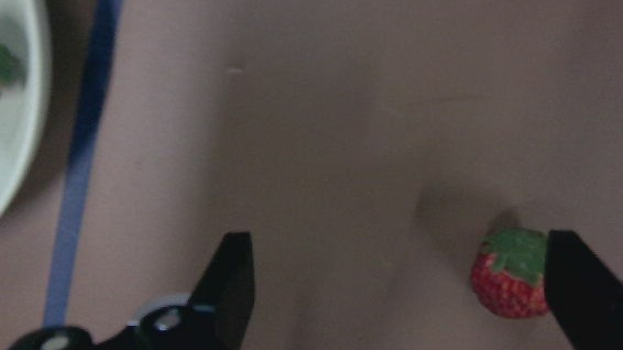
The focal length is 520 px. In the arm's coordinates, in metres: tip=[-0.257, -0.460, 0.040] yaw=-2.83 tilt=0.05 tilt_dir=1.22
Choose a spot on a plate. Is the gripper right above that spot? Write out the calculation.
Plate: pixel (23, 12)
Where the gripper would land: (396, 201)
Error right in the picture ≈ -0.123 m
Error up in the picture ≈ 0.074 m
Picture right, in the arm's axes = (cos(yaw), sin(yaw)) = (cos(-2.83), sin(-2.83)) = (-0.952, -0.307)
Picture up, in the arm's axes = (-sin(yaw), cos(yaw)) = (0.307, -0.952)
Move = error right · picture right + error up · picture up = -0.123 · (-0.952, -0.307) + 0.074 · (0.307, -0.952) = (0.140, -0.033) m
Target = tip + move = (-0.257, -0.460) + (0.140, -0.033) = (-0.117, -0.493) m
Length of the move = √(0.140² + (-0.033)²) = 0.144 m
Lined up (within 0.02 m)? 0.144 ≥ 0.02, so no
